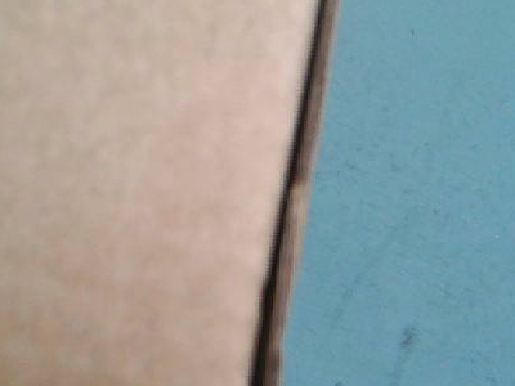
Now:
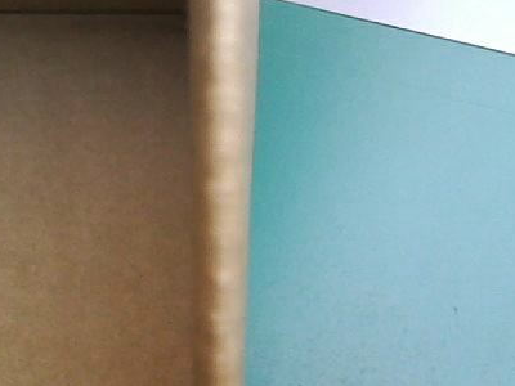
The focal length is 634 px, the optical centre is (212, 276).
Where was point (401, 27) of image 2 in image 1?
out of view
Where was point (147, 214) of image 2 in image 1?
out of view
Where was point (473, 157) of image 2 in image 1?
out of view
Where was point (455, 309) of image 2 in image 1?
[412, 33]
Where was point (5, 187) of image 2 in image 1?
out of view
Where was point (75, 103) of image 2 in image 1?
out of view
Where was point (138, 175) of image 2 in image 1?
out of view
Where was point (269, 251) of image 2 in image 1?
out of view
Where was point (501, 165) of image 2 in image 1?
out of view
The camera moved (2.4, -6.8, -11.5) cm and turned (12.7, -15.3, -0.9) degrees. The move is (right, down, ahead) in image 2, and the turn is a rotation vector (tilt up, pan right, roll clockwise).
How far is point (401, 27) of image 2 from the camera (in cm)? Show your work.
Same point in image 1: out of view, so can't triangulate
Depth ≈ 50.0 cm
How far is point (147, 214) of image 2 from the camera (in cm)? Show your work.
Same point in image 1: out of view, so can't triangulate
Depth ≈ 16.6 cm
